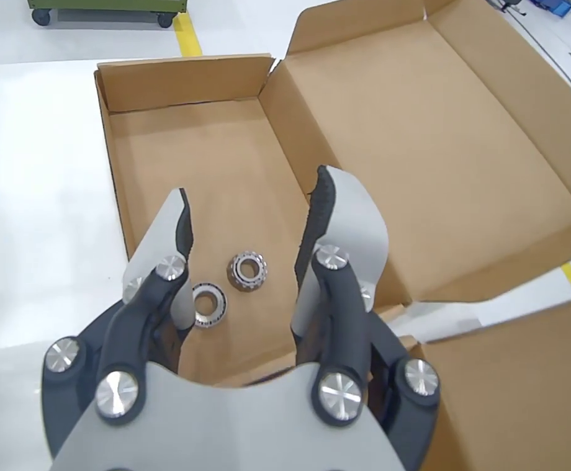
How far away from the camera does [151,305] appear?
0.250ft

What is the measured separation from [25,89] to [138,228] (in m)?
0.231

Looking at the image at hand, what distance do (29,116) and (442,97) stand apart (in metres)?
0.465

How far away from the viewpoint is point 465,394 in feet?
0.785

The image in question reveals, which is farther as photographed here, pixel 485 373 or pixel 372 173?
pixel 372 173

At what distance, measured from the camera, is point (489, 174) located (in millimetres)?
305

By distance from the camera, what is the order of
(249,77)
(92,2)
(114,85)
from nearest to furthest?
(114,85)
(249,77)
(92,2)

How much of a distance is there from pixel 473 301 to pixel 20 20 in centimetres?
163.2

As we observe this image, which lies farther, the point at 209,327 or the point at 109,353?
the point at 209,327

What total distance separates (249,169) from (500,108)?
285 mm

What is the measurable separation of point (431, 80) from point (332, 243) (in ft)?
1.094

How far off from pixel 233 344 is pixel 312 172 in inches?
7.52

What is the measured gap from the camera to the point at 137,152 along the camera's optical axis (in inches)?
11.80

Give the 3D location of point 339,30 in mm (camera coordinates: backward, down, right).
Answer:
(-332, -245, 66)

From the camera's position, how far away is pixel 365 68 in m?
0.335

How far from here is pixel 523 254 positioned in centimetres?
28.1

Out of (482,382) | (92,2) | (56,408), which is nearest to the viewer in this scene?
(56,408)

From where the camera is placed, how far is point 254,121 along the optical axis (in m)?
0.363

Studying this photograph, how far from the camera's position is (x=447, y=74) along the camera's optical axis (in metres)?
0.336

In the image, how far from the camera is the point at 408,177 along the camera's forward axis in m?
0.300

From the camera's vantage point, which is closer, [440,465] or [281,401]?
[281,401]

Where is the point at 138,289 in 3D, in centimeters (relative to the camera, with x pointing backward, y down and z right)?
(-8.0, 1.5, -4.1)

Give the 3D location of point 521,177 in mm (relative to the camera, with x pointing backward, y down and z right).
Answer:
(-305, -56, 231)
